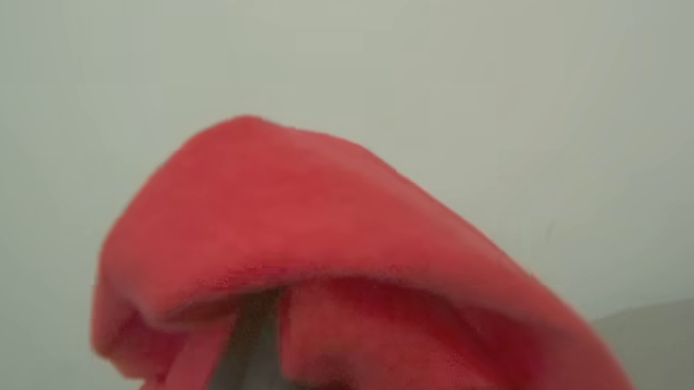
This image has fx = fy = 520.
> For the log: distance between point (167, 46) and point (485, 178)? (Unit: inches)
16.6 in.
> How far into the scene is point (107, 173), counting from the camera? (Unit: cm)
72.1 cm.
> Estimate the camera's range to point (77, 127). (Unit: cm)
70.5 cm.
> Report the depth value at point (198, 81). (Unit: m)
0.636 m.
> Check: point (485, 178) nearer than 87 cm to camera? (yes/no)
Yes.
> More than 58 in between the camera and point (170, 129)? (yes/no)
No.
